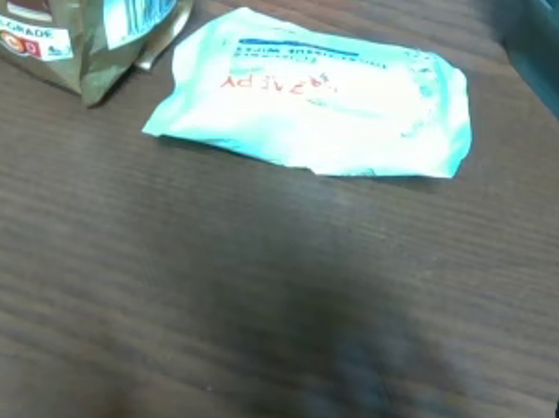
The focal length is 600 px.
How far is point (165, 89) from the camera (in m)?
0.27
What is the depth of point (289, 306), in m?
0.21
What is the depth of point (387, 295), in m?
0.22
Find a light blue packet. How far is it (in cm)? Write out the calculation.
Position in the image: (330, 104)
Edges: (175, 66), (471, 136)
Span in the image = sqrt((471 - 175)^2 + (136 - 66)^2) = 304 px
Actual span: about 12.6 cm
Distance = focal length * actual span / span in the image = 600 * 12.6 / 304 = 24.9 cm
